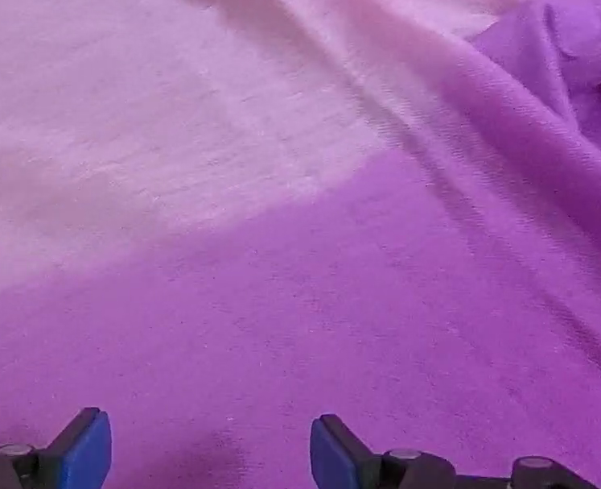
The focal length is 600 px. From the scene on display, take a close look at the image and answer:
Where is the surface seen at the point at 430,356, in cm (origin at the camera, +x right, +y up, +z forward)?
(4.5, -3.8, 20.1)

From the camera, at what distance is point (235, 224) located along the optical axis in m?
0.222

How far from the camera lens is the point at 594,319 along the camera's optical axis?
8.33 inches

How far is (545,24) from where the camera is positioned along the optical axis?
0.887 feet

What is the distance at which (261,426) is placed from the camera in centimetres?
18.5

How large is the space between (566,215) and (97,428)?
0.198m

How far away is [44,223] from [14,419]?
0.252 feet

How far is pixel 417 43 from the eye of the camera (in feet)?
0.851

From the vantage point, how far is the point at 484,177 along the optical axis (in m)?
0.239

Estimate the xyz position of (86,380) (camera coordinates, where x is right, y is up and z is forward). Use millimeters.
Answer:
(-71, -45, 187)

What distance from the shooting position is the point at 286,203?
22.8 centimetres

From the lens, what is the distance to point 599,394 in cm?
19.8

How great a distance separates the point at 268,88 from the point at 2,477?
0.683 ft

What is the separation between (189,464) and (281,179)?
11.3cm

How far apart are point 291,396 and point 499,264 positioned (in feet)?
0.308

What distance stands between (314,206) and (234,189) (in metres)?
0.031

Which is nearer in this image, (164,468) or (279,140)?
(164,468)

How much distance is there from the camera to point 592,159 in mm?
226

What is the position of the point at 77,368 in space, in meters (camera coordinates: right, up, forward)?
(-0.074, -0.042, 0.189)
